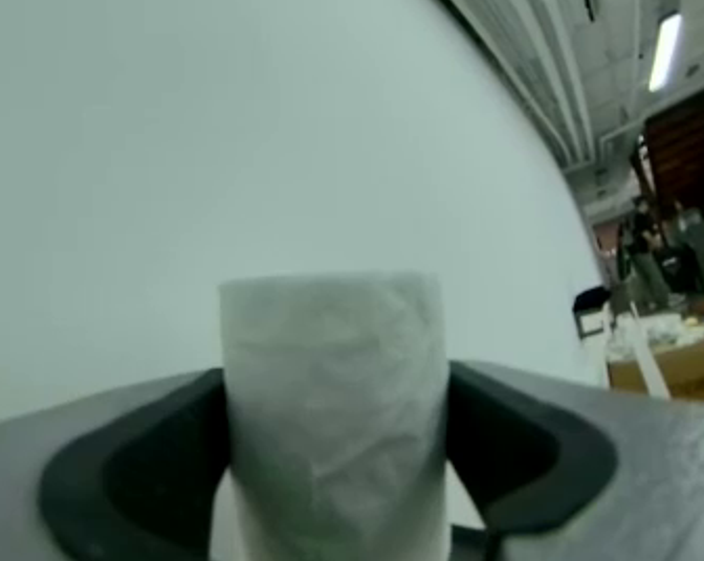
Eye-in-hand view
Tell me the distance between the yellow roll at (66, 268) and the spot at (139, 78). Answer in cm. Not in view.
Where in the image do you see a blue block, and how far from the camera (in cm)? Not in frame.
Does the spot at (604, 124) appear deeper in the image than the spot at (606, 220)? Yes or no? No.
what is distance of the spot at (330, 321) to the camera
Answer in cm. 8.4 cm.
Where in the image can you see the roll? (334, 392)
